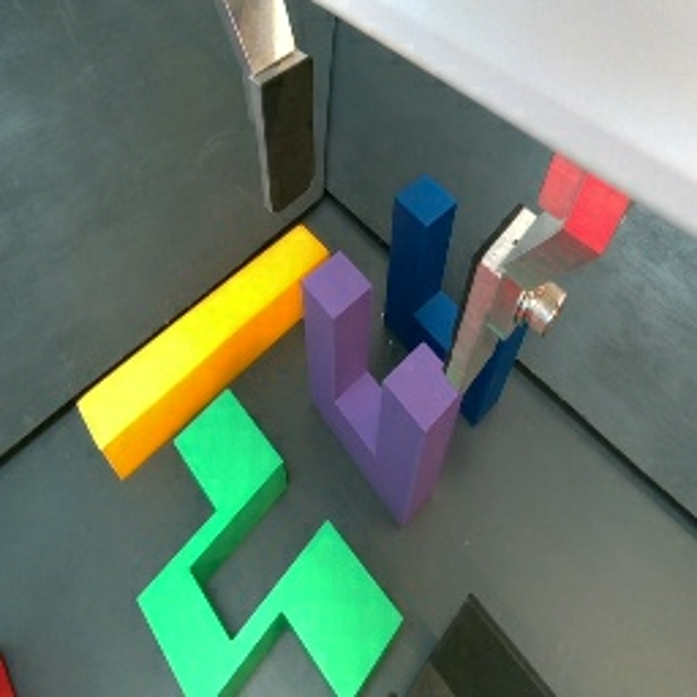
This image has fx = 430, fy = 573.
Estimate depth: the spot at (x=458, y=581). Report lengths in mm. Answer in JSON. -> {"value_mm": 269}
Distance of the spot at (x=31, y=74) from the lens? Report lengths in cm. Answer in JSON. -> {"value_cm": 29.3}
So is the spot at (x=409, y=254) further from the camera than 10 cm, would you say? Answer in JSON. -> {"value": true}
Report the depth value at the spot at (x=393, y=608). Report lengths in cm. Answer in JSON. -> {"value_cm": 23.4}
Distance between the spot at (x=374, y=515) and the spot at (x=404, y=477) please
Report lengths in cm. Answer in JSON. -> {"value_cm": 5.2}
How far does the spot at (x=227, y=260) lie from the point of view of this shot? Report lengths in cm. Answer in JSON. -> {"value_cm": 38.2}
